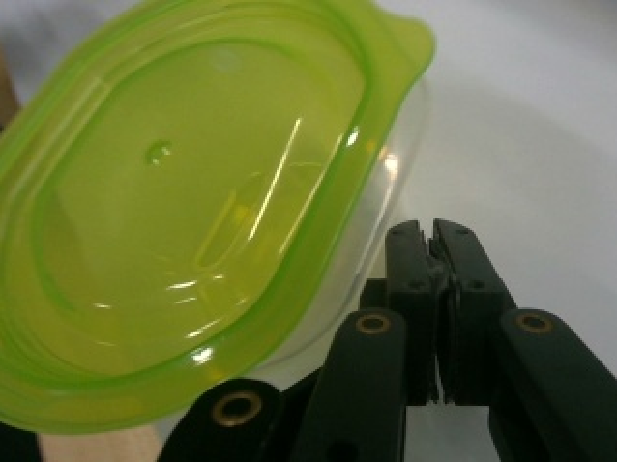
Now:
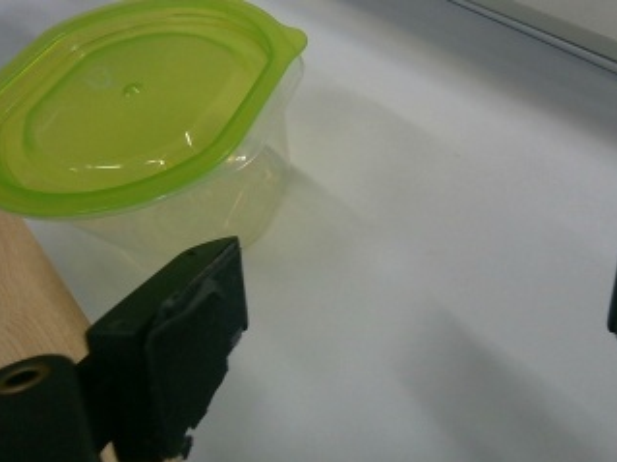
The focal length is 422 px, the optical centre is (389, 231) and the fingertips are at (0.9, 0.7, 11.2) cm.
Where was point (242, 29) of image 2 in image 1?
[318, 20]
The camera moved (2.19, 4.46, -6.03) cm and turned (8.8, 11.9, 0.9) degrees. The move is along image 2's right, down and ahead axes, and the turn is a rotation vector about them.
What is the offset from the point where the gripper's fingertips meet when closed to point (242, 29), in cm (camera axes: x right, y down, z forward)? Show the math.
Match in image 1: (318, 20)
Lens distortion: small
Corrected for the turn = (318, 20) rotated by (-8.8, -11.9, -0.9) degrees = (228, 88)
Shift in y = 88 - 29 = 59 px
Pixels from centre = 88 - 231 = -143 px
Depth = (focal length * move down - pixels from centre * move ahead) / shift = (422 * 4.46 - (-143) * (-6.03)) / 59 = (1882.12 - 862.29) / 59 = 1019.83 / 59 = 17.3 cm
Right of the camera = (x - centre x) * depth / focal length = (242 - 389) * 17.3 / 422 = -6.0 cm
Down from the camera = (y - centre y) * depth / focal length = (29 - 231) * 17.3 / 422 = -8.3 cm
From the fingertips = (right, down, depth) - fingertips = (-6.0, -8.3, 17.3) - (0.9, 0.7, 11.2) = (-6.9, -9.0, 6.1) cm
Between the fingers? no
